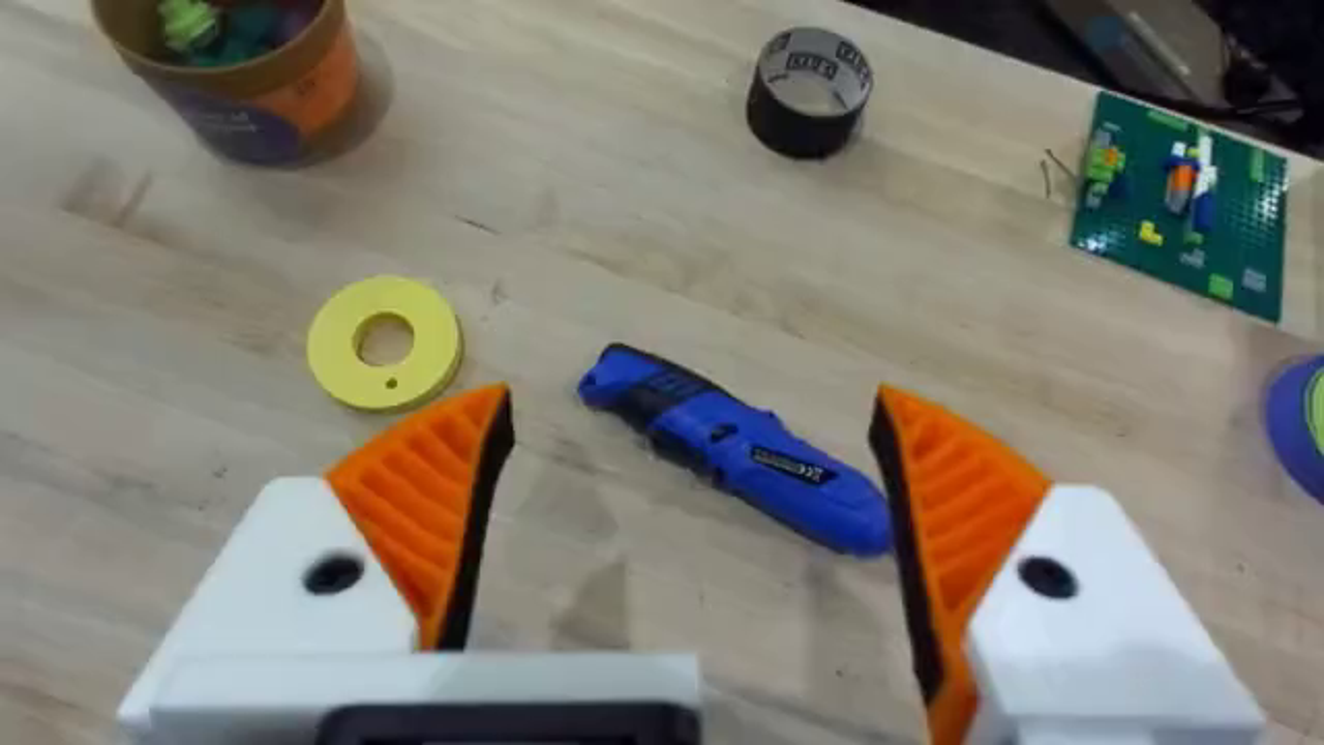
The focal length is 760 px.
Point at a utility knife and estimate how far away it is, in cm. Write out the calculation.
Position in the image: (735, 450)
Endpoints: (722, 489), (766, 411)
Apparent size = sqrt((766 - 722)^2 + (489 - 411)^2) = 90 px
Physical size ≈ 5.2 cm
Distance from the camera = focal length * physical size / apparent size = 760 * 5.2 / 90 = 43.9 cm
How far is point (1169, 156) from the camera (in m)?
0.595
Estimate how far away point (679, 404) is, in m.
0.442
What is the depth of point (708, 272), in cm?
52.2
